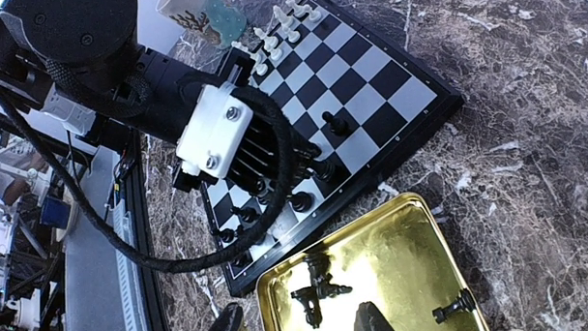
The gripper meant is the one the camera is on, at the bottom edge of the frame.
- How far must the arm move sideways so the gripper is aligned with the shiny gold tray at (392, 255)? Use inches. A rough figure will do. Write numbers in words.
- right by three inches
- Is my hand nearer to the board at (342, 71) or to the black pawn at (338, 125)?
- the black pawn
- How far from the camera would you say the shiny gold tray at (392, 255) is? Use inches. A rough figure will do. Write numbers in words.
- nine inches
